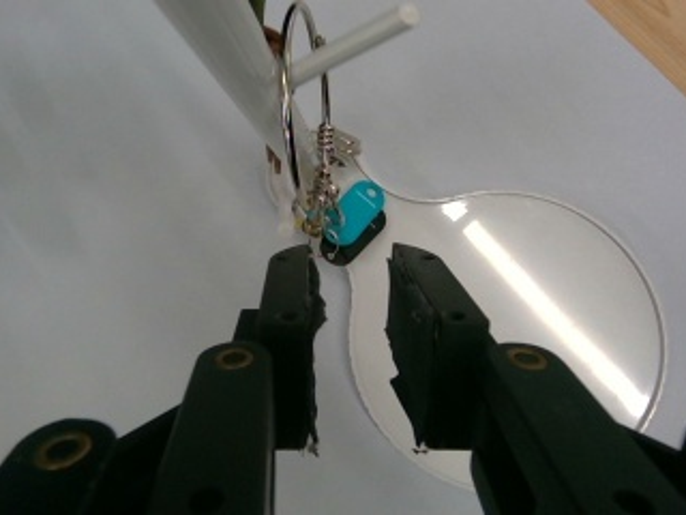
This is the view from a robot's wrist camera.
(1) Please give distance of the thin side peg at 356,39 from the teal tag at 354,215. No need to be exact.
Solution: 13 cm.
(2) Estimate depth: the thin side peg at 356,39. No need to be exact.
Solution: 14 cm.
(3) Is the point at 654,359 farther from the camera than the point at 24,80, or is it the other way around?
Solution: The point at 24,80.
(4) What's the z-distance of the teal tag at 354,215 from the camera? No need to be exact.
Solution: 27 cm.
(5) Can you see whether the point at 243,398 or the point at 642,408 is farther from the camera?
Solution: The point at 642,408.
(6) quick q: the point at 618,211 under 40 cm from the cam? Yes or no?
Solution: Yes.
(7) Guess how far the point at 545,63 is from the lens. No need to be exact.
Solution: 29 cm.
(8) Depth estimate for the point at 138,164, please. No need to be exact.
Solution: 31 cm.
